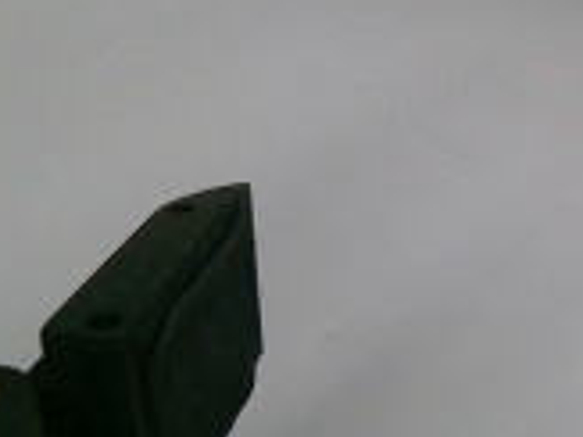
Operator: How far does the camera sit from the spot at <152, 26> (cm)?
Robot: Roughly 27 centimeters.
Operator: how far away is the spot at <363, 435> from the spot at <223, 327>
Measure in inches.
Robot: Roughly 5 inches.
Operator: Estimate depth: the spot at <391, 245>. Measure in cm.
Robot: Roughly 24 centimeters.
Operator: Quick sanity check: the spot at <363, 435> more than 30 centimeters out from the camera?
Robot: Nope.
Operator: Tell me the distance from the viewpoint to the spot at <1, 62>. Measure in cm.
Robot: Roughly 25 centimeters.
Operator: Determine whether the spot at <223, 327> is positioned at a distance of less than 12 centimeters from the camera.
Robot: Yep.
